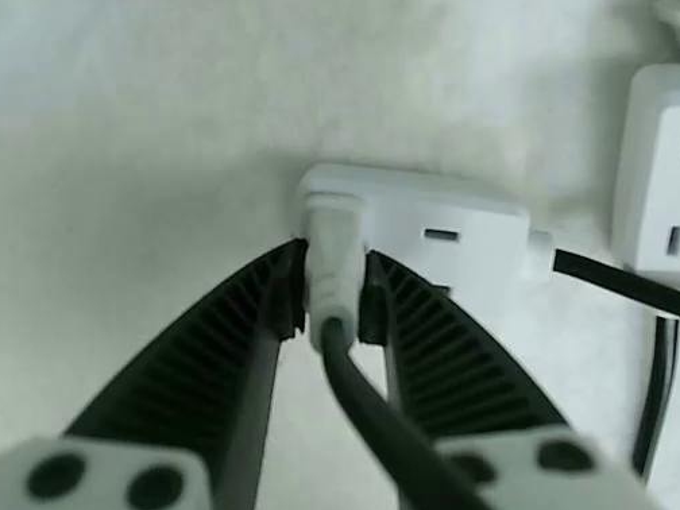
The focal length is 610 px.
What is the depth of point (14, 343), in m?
0.15
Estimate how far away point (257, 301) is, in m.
0.12
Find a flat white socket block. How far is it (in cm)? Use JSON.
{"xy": [440, 232], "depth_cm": 14.1}
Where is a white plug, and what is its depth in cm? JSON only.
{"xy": [335, 279], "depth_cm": 12.1}
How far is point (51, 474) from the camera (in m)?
0.07
